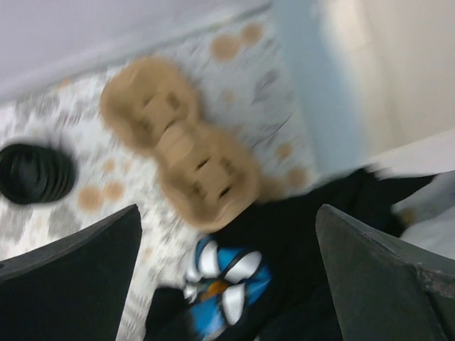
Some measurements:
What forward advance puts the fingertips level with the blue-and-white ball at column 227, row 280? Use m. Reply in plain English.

0.052 metres or so.

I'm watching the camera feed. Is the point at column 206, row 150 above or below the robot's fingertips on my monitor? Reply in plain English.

The point at column 206, row 150 appears above the robot's fingertips in the picture.

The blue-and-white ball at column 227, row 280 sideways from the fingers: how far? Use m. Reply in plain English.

Estimate: 0.002 metres left.

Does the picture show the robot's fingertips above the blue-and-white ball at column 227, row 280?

Yes.

